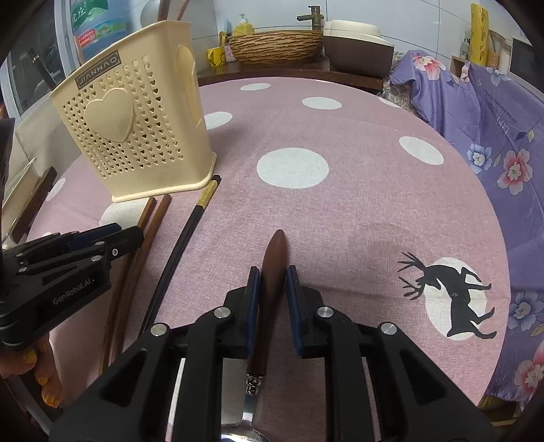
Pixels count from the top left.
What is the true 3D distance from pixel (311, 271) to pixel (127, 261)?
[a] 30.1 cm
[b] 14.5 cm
b

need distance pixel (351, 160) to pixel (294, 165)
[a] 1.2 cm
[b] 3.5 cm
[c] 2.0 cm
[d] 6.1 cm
d

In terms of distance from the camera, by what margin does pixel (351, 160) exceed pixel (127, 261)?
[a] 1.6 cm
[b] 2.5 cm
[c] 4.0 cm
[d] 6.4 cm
d

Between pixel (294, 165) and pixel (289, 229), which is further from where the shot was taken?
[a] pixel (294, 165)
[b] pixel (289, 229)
a

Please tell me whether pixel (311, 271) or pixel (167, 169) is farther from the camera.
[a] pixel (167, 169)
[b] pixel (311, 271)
a

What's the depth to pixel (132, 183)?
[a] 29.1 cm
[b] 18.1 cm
b

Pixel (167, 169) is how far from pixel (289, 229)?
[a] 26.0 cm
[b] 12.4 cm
b

